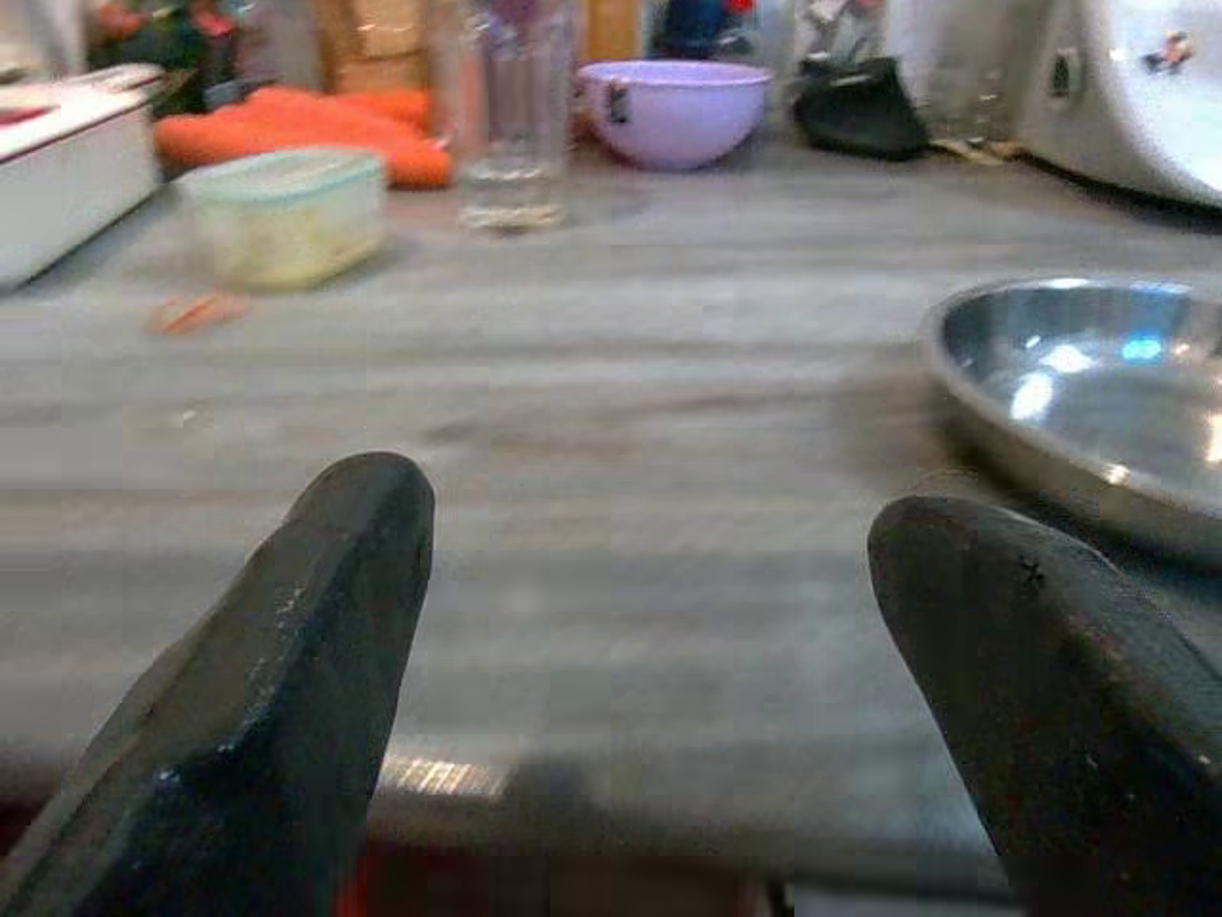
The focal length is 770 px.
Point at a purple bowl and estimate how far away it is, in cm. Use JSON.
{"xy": [638, 123], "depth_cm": 54.1}
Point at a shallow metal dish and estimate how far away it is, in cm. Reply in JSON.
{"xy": [1083, 383], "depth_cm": 25.0}
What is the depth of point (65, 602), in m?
0.178
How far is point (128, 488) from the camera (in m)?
0.216
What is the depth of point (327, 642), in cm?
6.5
